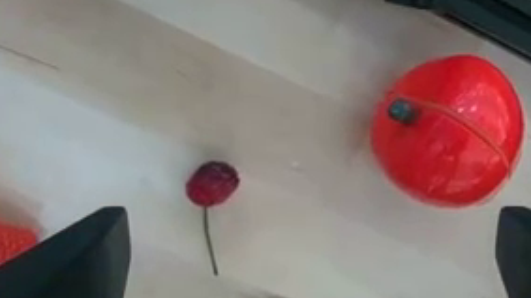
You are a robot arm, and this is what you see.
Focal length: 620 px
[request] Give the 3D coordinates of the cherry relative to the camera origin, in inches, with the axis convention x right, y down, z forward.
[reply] (-0.9, 0.9, 9.5)
